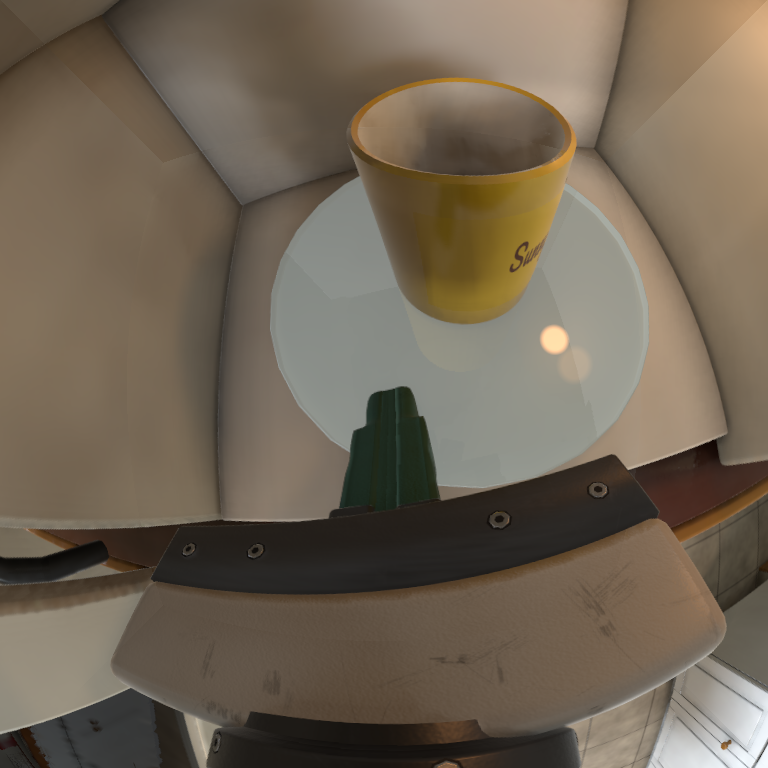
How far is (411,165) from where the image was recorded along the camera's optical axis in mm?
134

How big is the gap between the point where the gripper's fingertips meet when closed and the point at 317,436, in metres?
0.049

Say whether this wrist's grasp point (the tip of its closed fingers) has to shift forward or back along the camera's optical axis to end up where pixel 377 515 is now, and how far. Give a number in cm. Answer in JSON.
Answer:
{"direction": "back", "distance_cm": 8.9}

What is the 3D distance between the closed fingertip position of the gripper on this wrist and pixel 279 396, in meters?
0.073

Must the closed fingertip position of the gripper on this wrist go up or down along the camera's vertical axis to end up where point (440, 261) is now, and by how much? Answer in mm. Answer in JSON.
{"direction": "up", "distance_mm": 55}

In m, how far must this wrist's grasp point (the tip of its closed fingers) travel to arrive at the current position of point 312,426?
0.051

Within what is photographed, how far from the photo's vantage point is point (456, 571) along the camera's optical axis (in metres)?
0.047

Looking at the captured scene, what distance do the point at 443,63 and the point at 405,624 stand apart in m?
0.269

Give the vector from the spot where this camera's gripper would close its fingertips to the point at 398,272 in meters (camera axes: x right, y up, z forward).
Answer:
(0.002, 0.062, -0.007)

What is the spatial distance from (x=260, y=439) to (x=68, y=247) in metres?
0.146

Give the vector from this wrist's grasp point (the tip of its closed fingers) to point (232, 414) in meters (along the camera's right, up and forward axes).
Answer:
(-0.098, -0.008, 0.035)

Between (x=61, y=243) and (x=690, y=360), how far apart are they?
335mm

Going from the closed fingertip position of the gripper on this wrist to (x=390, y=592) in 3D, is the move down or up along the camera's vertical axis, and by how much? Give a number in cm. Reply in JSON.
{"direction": "down", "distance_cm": 2.3}

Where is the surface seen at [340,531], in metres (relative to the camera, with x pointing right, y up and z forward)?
(-0.009, -0.030, 0.062)

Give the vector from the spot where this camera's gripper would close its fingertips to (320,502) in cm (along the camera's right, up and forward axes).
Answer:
(-3.8, -5.2, 1.1)

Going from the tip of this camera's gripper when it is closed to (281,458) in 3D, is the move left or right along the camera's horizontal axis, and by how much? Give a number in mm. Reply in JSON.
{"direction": "left", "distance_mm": 62}

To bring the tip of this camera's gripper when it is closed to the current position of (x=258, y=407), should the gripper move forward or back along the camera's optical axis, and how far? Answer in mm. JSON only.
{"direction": "forward", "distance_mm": 33}

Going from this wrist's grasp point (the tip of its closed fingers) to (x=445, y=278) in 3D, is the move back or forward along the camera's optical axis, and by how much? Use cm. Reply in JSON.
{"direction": "back", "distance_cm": 3.0}

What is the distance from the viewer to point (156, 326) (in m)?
0.144

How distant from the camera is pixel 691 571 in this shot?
28mm
